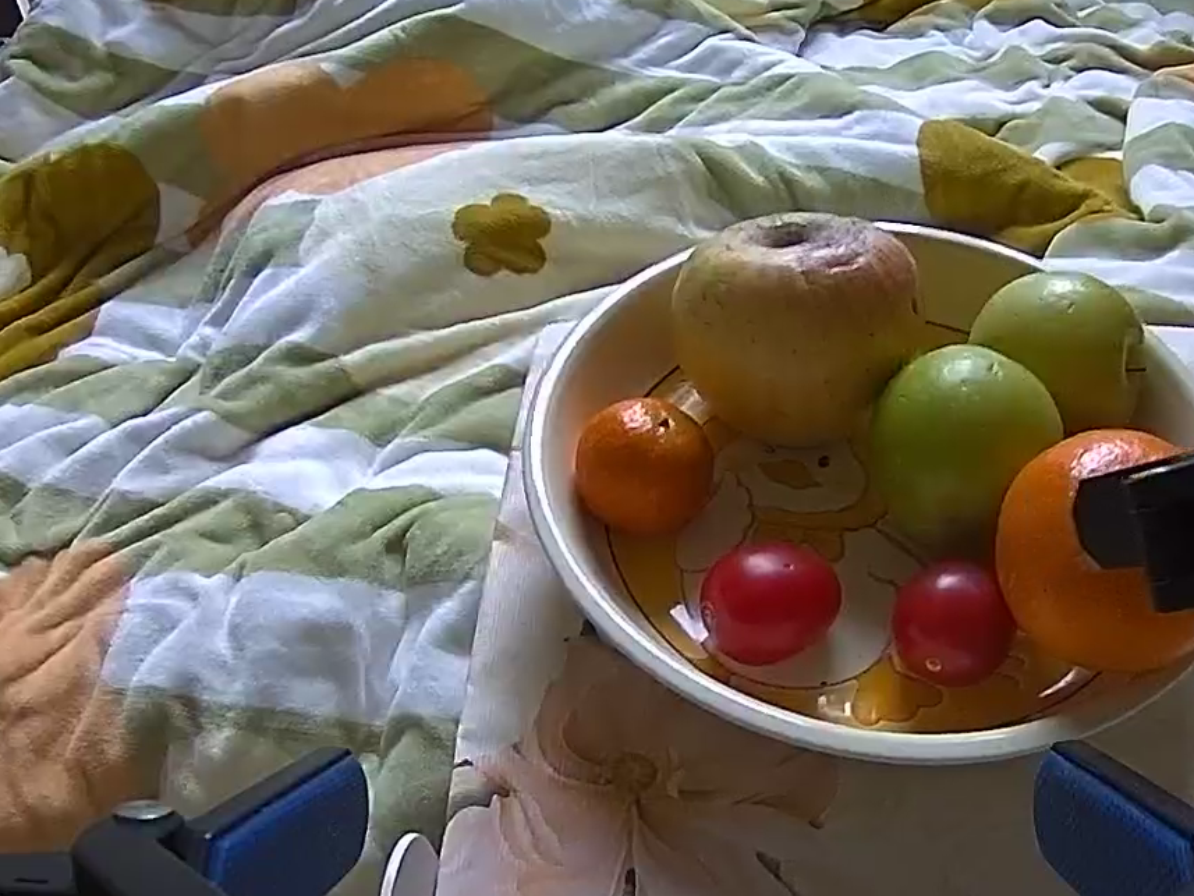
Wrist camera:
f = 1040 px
- width of the brownish apple in scene (centimetres): 6.7
- the cream bowl distance to camera (centimetres): 27.3
